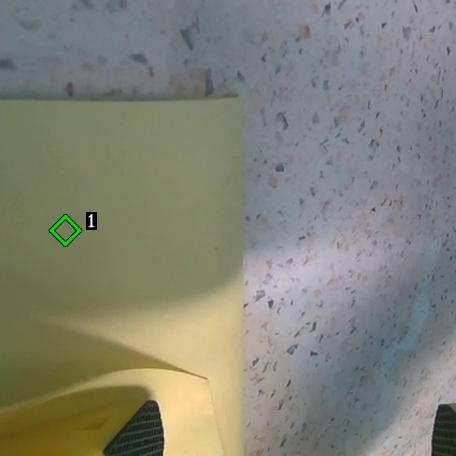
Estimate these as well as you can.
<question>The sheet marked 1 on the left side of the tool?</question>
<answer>yes</answer>
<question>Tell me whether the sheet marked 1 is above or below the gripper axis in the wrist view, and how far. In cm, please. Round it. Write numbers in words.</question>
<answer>up: four centimetres</answer>
